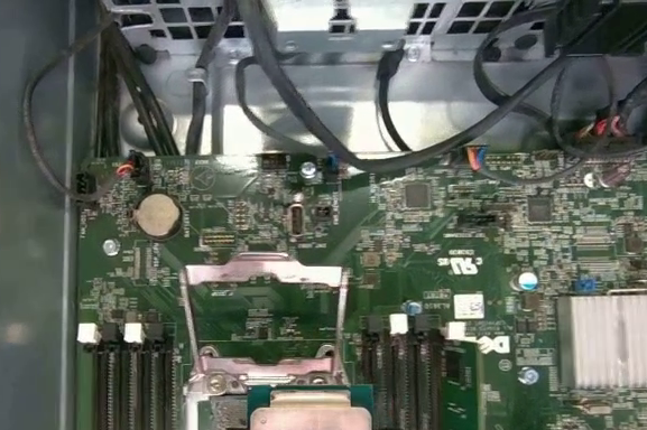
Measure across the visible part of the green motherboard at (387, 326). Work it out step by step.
Actual span ≈ 20.8 cm
Edges: (98, 326), (556, 326)
Span in pixels = 556 - 98 = 458 px
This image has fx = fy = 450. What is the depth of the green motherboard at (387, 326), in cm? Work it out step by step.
Distance from the camera = focal length · actual span / span in pixels = 450 · 20.8 / 458 = 20.4 cm
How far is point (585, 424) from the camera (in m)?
0.202
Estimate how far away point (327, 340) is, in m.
0.207
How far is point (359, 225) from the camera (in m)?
0.211
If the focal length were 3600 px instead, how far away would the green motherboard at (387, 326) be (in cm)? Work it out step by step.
Distance from the camera = focal length · actual span / span in pixels = 3600 · 20.8 / 458 = 163.5 cm
